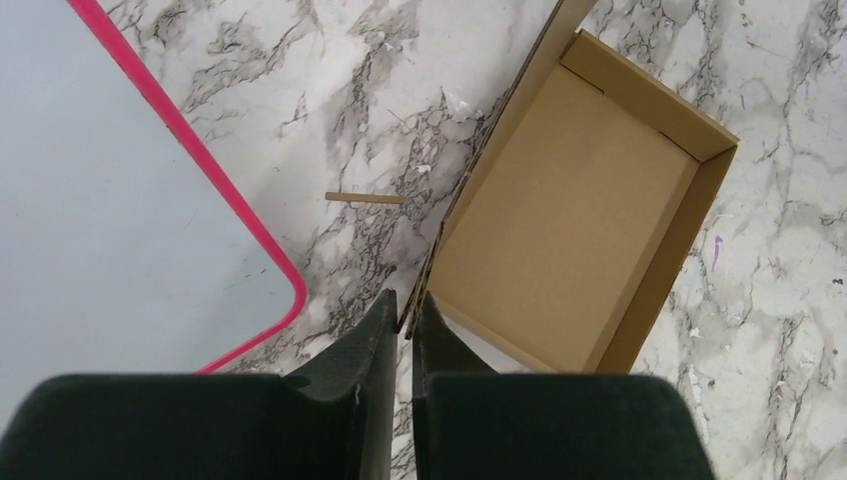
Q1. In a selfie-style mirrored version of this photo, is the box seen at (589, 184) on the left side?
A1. yes

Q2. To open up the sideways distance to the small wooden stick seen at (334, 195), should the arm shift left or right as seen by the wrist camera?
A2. right

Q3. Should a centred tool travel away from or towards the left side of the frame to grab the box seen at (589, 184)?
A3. away from

